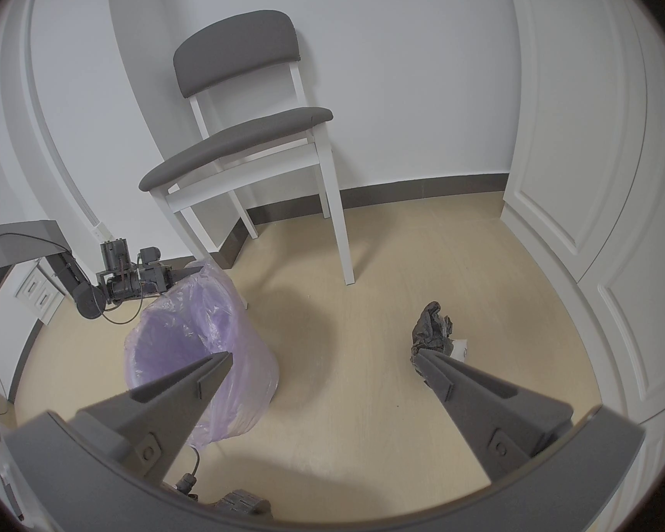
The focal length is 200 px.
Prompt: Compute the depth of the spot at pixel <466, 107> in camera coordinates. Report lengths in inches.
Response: 20.8 in or so.

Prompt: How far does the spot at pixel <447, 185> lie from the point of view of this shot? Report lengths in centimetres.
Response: About 75.7 cm.

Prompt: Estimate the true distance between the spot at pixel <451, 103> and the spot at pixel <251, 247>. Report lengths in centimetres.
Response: They're about 96.7 cm apart.

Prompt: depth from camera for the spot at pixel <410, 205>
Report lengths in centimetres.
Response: Estimated at 79.3 cm.

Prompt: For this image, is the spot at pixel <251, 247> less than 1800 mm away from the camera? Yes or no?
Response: Yes.

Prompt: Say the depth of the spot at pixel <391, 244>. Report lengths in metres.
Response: Somewhere near 0.656 m.

